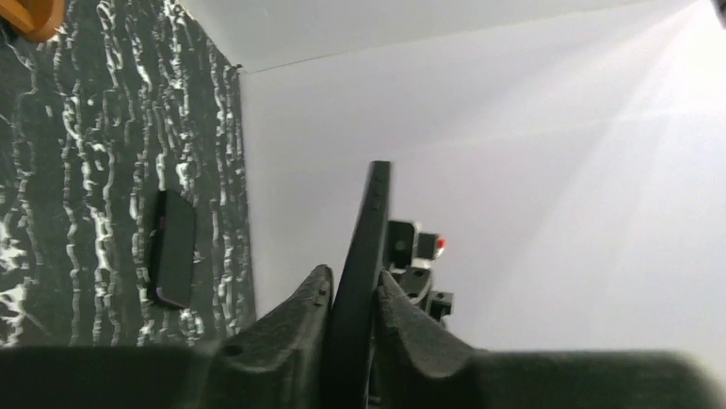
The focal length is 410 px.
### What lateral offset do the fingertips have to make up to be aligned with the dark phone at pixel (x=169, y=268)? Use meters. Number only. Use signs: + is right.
-0.233

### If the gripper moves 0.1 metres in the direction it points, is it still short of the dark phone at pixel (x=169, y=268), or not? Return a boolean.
True

